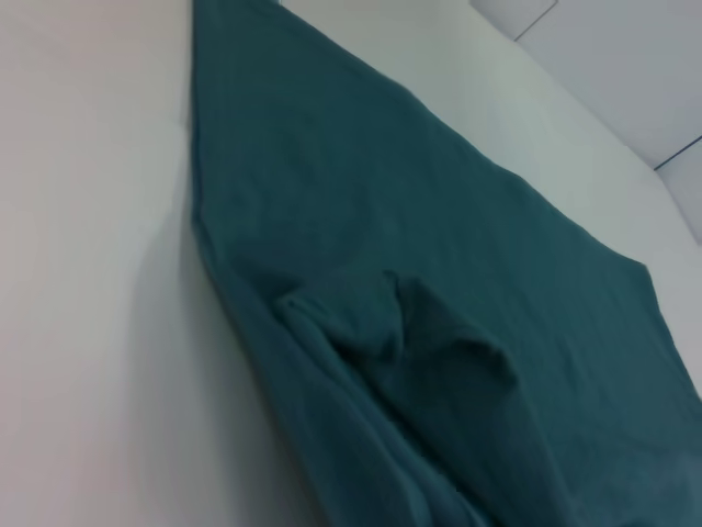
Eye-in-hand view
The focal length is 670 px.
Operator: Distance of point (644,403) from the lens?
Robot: About 50.6 cm.
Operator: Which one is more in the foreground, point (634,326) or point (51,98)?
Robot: Point (51,98), by the look of it.
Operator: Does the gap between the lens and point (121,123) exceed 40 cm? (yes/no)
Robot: No
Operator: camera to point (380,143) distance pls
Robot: Approximately 44.0 cm.
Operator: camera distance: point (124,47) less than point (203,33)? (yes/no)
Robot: Yes
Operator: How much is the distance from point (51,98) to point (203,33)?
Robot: My estimate is 12.5 cm.
